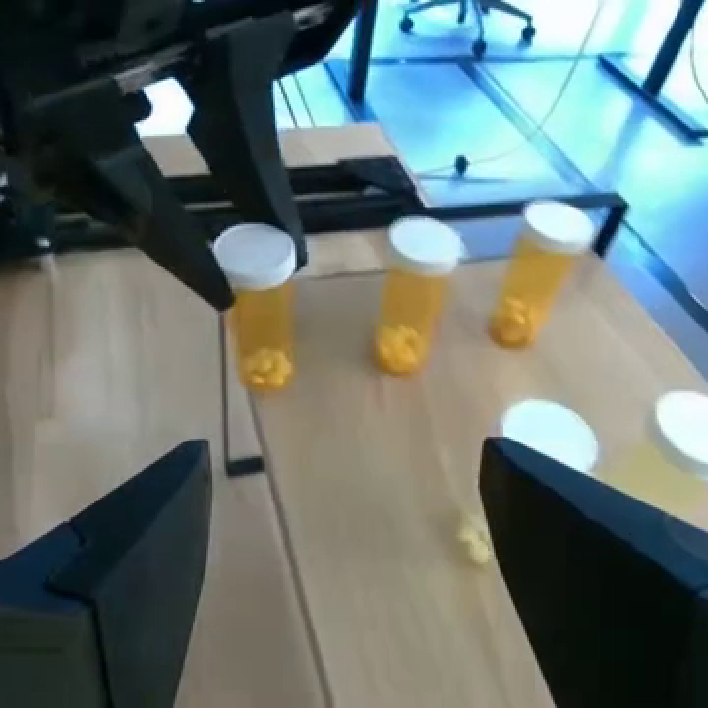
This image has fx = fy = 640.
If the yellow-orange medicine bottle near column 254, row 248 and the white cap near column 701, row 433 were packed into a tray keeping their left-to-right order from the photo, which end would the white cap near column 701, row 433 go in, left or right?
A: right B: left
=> A
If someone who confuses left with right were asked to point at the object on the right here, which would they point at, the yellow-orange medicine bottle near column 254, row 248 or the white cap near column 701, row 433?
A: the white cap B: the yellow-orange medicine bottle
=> B
